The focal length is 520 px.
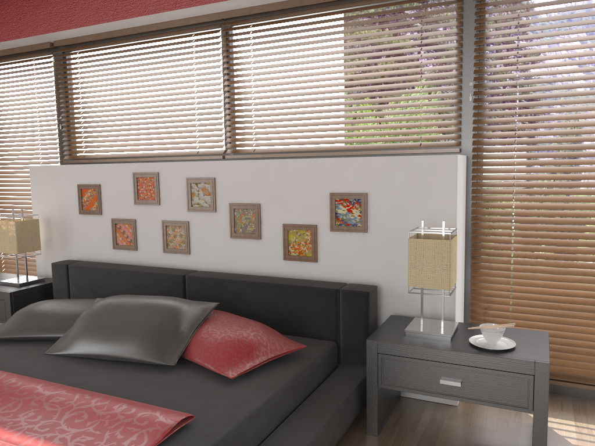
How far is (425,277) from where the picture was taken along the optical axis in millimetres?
2193

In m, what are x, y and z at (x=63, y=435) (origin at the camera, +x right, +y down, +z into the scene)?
(-0.73, 0.66, 1.61)

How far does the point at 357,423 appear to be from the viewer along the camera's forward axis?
2323 mm

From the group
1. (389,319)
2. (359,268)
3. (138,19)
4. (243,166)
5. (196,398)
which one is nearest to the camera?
(196,398)

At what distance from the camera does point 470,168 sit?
2645mm

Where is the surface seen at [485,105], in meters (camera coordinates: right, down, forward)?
(0.94, -0.59, 2.57)

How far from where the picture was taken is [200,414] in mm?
1780

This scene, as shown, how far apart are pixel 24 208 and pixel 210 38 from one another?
2120 mm

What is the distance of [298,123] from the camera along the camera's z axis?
9.87 ft

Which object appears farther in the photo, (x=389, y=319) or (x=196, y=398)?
(x=389, y=319)

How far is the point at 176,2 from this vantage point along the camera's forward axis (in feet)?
10.0

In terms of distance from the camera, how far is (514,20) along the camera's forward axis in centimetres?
252

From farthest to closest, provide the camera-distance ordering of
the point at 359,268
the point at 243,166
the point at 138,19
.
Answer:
the point at 138,19, the point at 243,166, the point at 359,268

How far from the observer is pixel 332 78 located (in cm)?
289

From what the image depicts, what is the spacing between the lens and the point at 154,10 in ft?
10.3

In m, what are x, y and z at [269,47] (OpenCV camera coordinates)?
(-0.16, -1.03, 3.03)

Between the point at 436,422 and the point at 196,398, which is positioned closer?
the point at 196,398

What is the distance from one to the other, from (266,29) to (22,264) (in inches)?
109

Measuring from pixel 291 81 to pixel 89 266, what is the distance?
168 cm

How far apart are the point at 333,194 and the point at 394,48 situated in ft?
2.88

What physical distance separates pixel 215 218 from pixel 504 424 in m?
1.81

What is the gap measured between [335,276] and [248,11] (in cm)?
164

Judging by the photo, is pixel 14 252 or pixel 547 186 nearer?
pixel 547 186
